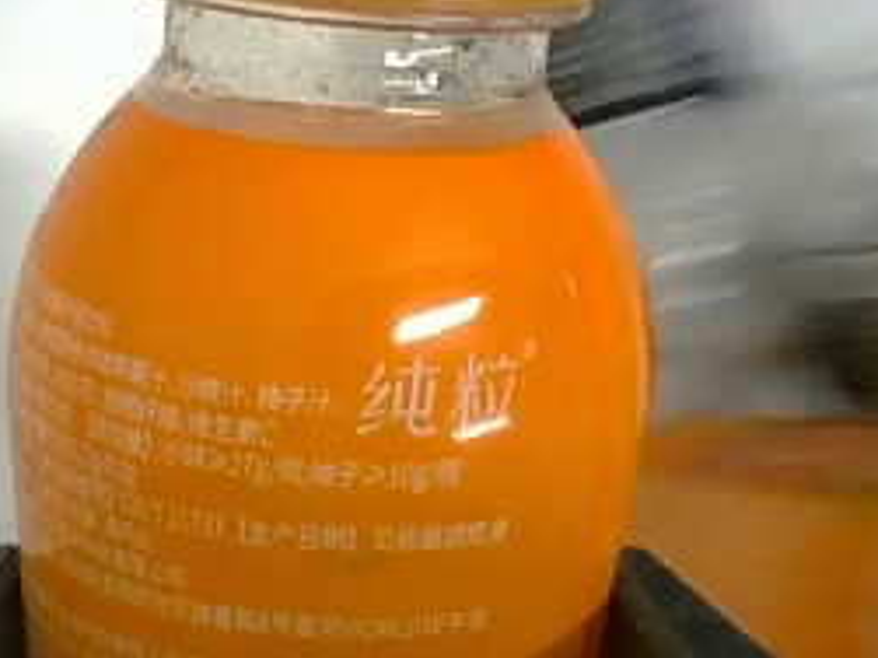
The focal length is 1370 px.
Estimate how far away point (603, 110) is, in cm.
24.9
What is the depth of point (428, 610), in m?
0.120
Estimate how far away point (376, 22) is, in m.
0.114
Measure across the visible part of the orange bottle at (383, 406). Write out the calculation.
Physical size ≈ 5.9 cm
Edge pixels: (13, 376), (640, 428)
Size in the image = √((640 - 13)² + (428 - 376)²) = 629 px
